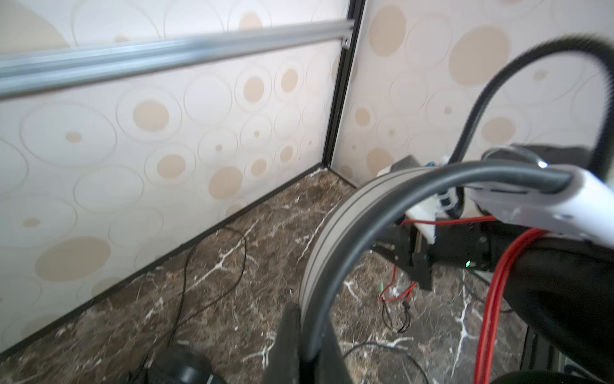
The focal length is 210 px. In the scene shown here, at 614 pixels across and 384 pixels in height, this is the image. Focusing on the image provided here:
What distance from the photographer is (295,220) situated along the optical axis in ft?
2.17

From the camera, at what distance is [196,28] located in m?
0.37

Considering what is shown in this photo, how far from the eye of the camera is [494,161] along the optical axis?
0.07 m

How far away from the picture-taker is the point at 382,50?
58.5cm

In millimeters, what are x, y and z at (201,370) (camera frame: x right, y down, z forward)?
(-167, 272, 350)

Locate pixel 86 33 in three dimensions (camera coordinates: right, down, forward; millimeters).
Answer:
(-292, -198, 287)

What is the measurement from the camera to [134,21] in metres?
0.31

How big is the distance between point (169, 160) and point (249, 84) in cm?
23.7

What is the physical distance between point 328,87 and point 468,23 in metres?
0.36

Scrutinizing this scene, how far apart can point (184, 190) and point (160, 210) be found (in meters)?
0.07

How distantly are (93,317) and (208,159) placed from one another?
389mm

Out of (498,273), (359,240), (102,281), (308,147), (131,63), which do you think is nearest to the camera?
(359,240)

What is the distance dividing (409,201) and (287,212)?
0.62 m

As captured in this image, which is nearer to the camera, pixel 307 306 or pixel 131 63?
pixel 307 306

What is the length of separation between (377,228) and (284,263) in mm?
535

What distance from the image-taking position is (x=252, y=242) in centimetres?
60.0

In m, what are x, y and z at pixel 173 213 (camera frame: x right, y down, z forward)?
(-0.327, 0.050, 0.538)

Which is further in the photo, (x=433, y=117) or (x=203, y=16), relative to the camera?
(x=433, y=117)

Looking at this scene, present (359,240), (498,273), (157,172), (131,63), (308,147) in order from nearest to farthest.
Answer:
(359,240) → (498,273) → (131,63) → (157,172) → (308,147)

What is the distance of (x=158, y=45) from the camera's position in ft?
1.07

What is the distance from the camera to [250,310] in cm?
48.7

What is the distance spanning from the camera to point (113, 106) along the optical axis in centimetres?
34.9

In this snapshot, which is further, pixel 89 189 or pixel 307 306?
pixel 89 189
